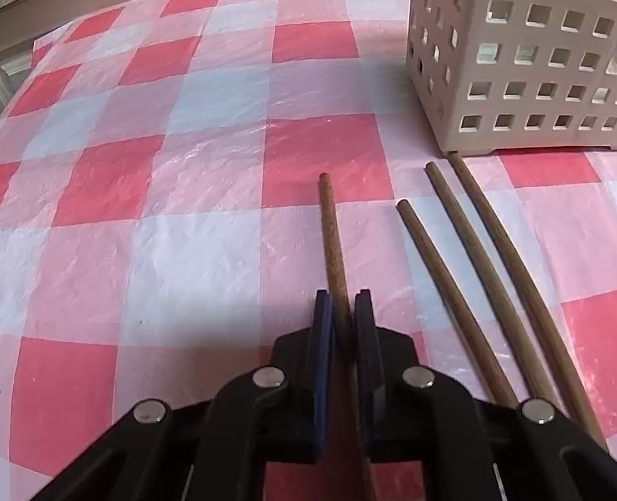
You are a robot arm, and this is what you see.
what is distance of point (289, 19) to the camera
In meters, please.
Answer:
0.253
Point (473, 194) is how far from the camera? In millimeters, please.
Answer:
152
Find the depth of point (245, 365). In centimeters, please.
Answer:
12.5
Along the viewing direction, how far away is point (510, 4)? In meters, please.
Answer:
0.097
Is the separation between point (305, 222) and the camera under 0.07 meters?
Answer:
No.
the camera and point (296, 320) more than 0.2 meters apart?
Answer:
No.
